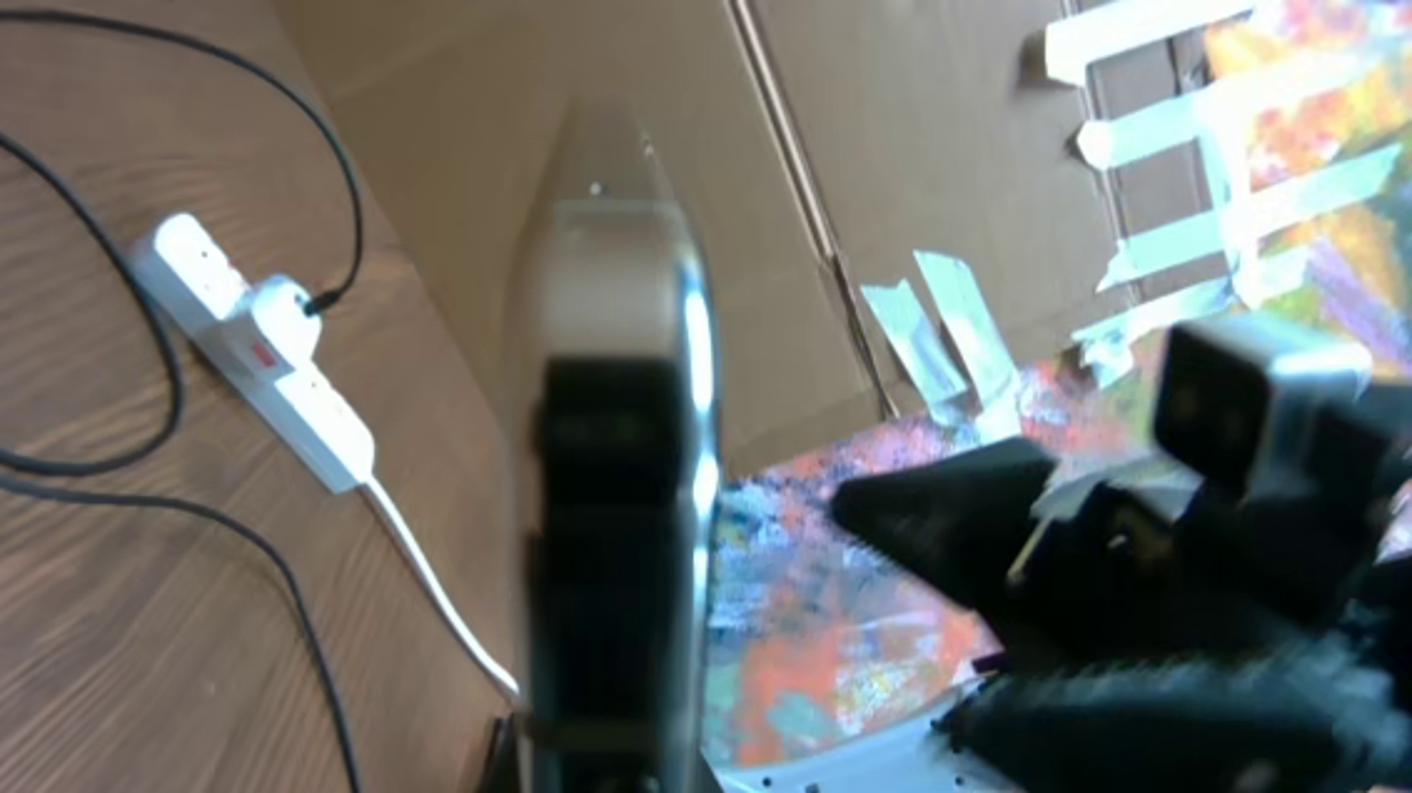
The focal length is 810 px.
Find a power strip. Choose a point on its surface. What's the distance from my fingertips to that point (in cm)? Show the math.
Where the fingertips would meet: pixel (607, 737), depth ≈ 9.5 cm
Power strip: pixel (245, 322), depth ≈ 47.3 cm
Ahead = object depth − fingertip depth = 47.3 − 9.5 = 37.8 cm
Right of the fingertips ≈ -21.6 cm
Down from the fingertips ≈ -10.8 cm
Straight-line distance = √(ahead² + right² + down²) = √(37.8² + (-21.6)² + (-10.8)²) = 44.9 cm
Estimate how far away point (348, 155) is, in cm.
87.7
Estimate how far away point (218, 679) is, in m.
0.403
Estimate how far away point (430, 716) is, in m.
0.576
